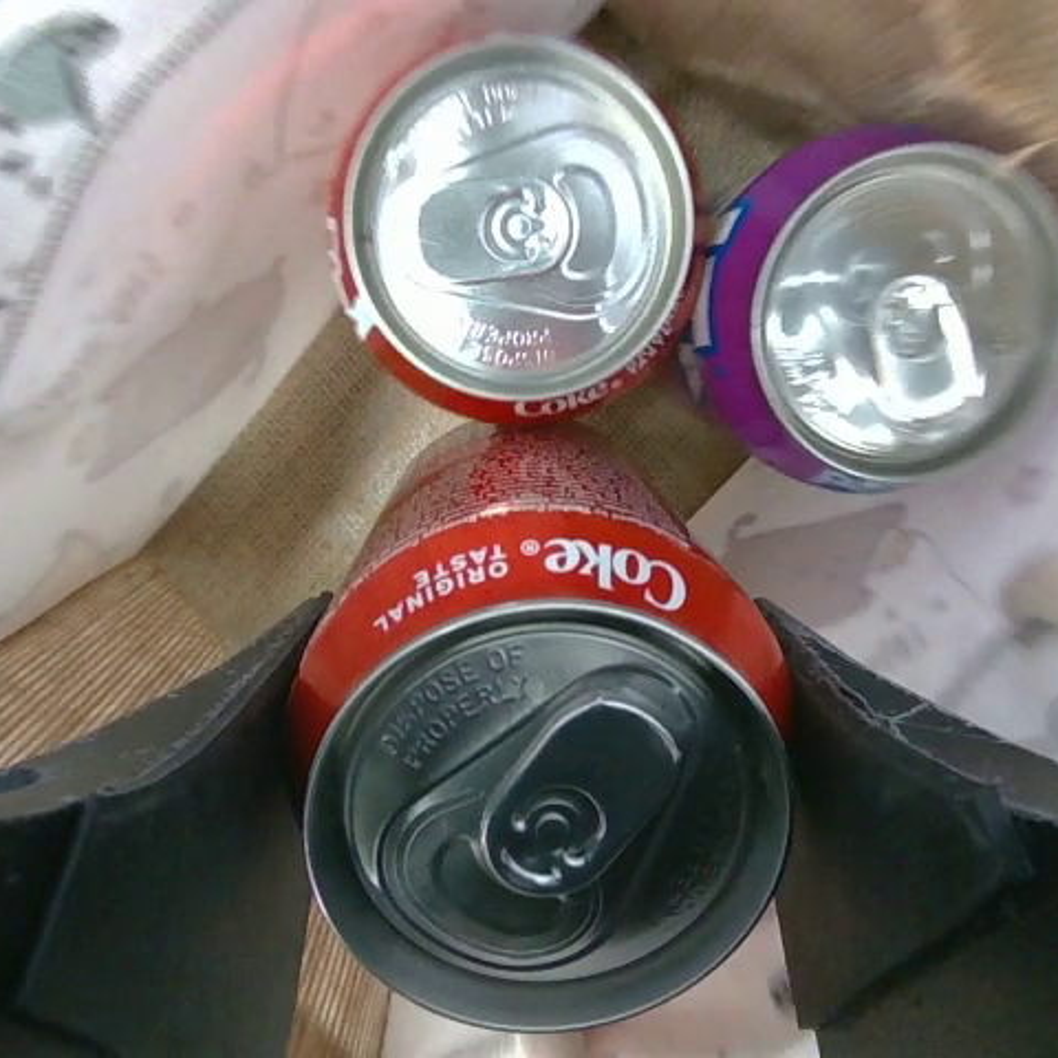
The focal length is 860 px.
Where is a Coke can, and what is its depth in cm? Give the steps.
Location: (543, 693)
Edge pixels: (294, 727), (785, 727)
Size in the image = 785 - 294 = 491 px
Actual size ≈ 5.7 cm
Depth = focal length * actual size / size in the image = 860 * 5.7 / 491 = 10.0 cm
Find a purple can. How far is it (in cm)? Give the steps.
Location: (887, 318)
Edge pixels: (756, 181), (1005, 430)
Size in the image = sqrt((1005 - 756)^2 + (430 - 181)^2) = 352 px
Actual size ≈ 5.9 cm
Depth = focal length * actual size / size in the image = 860 * 5.9 / 352 = 14.4 cm
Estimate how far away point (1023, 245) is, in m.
0.134
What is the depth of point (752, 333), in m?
0.142
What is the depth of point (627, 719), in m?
0.091
